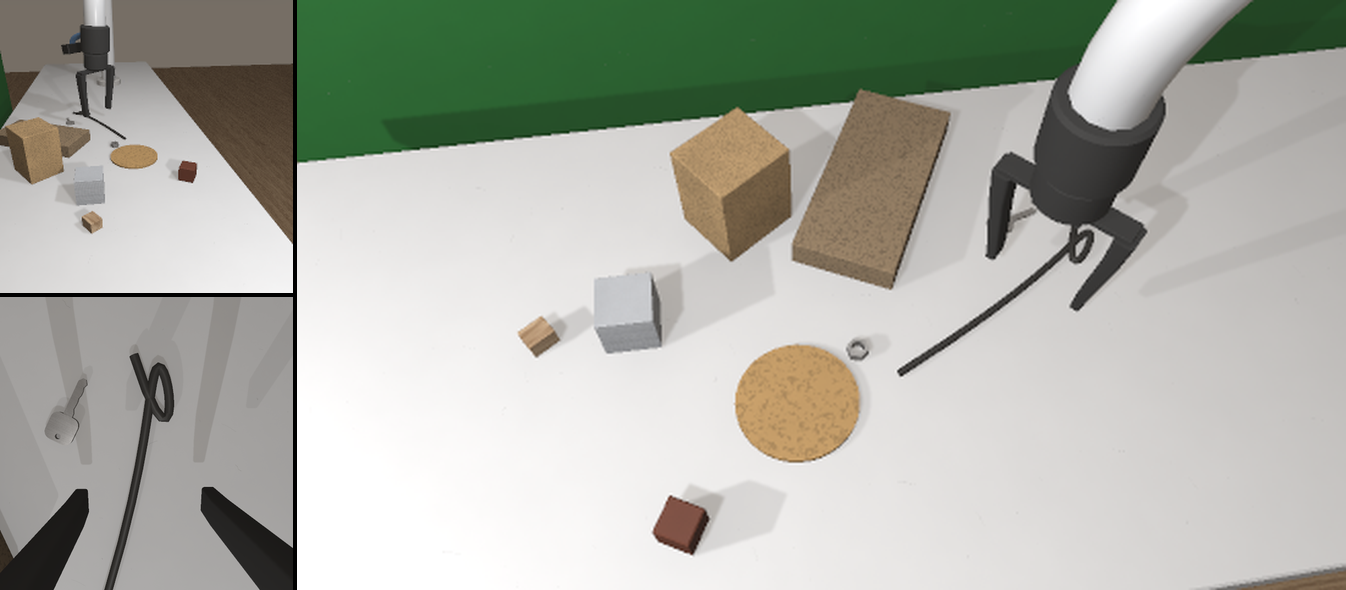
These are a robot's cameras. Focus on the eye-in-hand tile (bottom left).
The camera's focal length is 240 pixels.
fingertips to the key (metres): 0.078
